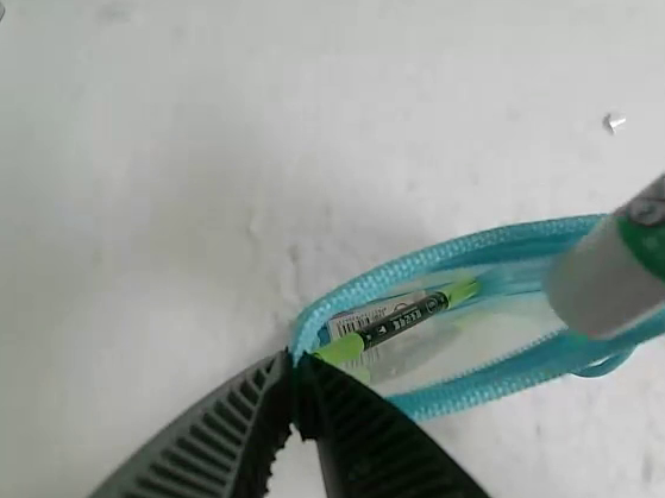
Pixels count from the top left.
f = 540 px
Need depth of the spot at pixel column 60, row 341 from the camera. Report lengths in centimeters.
32.1 cm
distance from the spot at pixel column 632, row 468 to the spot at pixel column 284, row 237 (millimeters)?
231 mm
